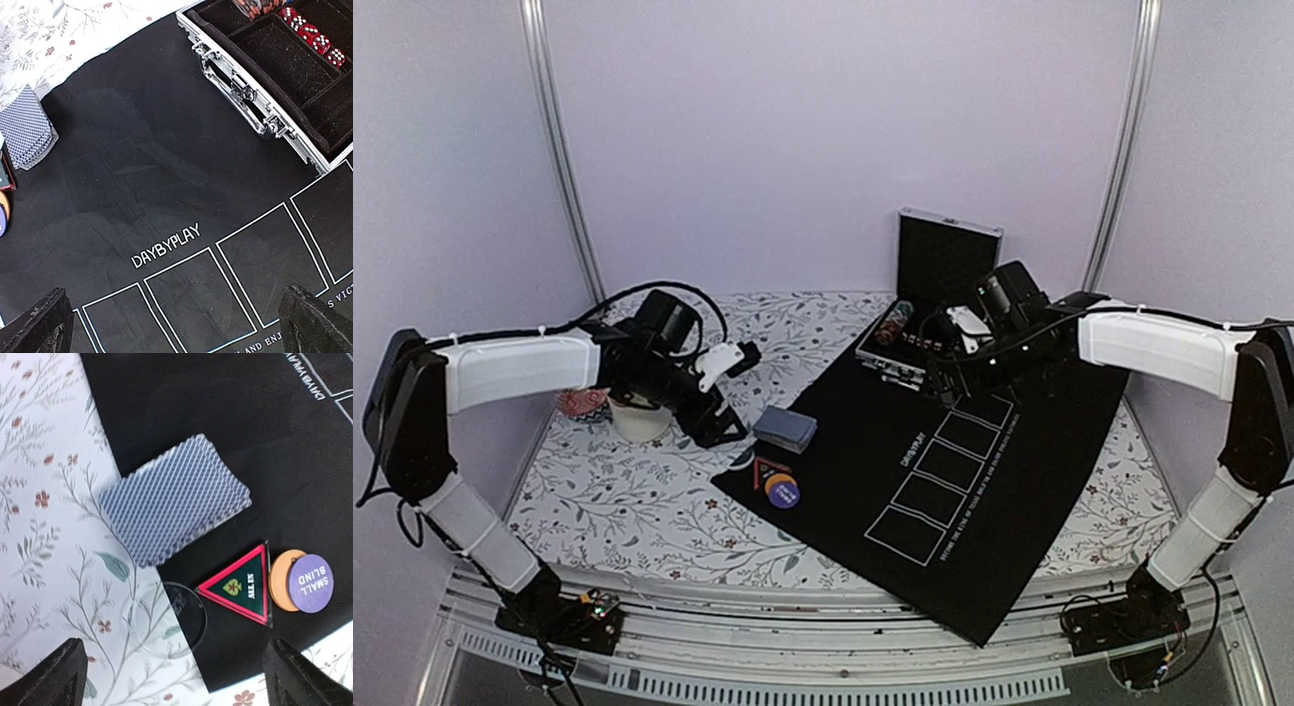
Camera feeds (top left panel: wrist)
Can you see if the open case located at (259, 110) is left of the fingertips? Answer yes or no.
no
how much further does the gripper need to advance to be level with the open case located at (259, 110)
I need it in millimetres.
around 153 mm
